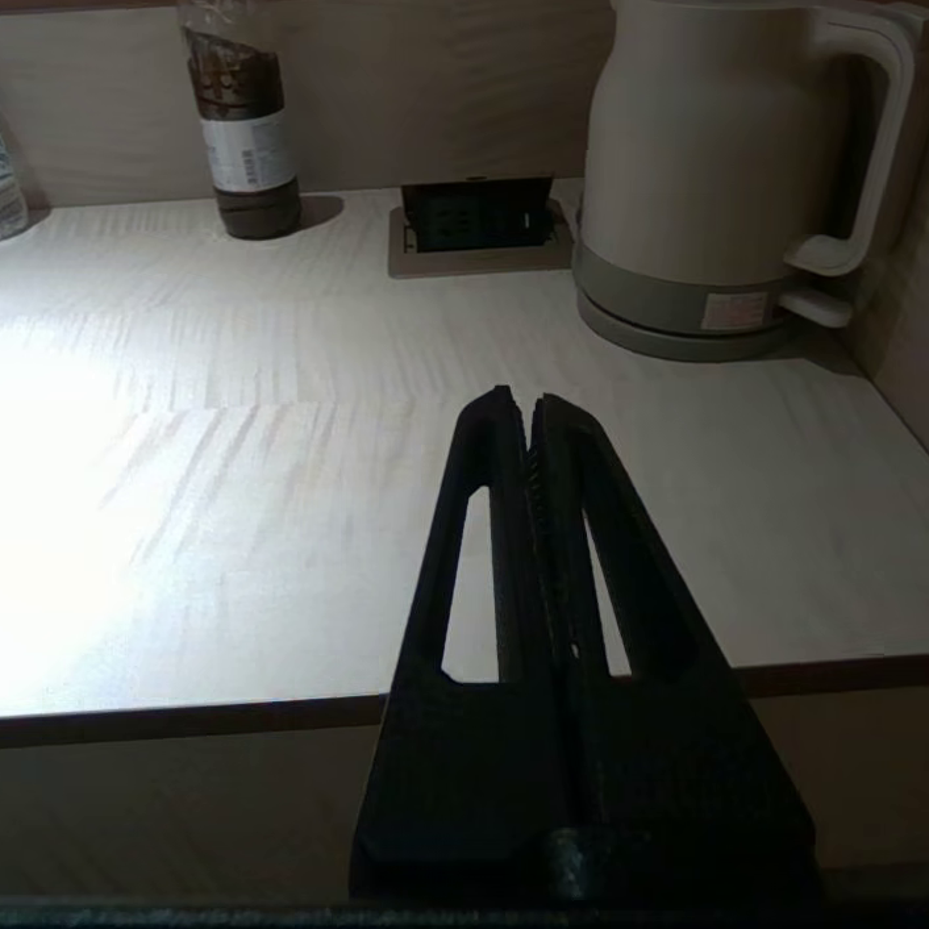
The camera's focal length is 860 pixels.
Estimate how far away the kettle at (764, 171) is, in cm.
44.7
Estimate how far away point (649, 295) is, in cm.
48.3
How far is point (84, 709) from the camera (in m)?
0.322
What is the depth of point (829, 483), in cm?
41.4
